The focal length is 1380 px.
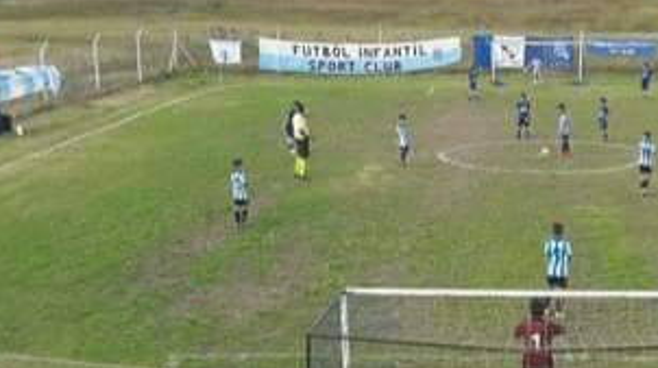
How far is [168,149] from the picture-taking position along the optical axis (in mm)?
39615

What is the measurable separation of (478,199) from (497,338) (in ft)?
36.8

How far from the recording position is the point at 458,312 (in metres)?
21.5

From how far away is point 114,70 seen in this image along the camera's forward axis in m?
60.3

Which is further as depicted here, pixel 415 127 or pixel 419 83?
pixel 419 83

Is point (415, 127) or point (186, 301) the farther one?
point (415, 127)

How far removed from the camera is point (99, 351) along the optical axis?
20431 mm

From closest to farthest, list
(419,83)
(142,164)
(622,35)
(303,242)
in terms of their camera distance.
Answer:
(303,242) < (142,164) < (419,83) < (622,35)

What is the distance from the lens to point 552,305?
66.0 ft

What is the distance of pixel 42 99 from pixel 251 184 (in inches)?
760

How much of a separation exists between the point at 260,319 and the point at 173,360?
7.42 ft

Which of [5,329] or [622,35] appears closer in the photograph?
[5,329]

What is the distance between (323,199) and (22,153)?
12156 mm

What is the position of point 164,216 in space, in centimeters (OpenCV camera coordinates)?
(-345, 71, 2969)

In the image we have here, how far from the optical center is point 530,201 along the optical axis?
100 ft

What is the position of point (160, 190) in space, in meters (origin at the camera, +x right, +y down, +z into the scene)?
(-3.90, 0.17, 32.76)

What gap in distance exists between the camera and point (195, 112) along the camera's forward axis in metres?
48.6

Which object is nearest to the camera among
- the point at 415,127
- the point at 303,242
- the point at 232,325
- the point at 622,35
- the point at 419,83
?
the point at 232,325

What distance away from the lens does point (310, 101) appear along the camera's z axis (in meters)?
51.8

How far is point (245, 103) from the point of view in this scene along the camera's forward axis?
50.9m

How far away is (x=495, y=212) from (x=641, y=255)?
5.04 meters

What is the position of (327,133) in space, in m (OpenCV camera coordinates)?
(-0.01, -1.52, 42.39)

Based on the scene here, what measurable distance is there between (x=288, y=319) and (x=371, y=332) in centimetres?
187
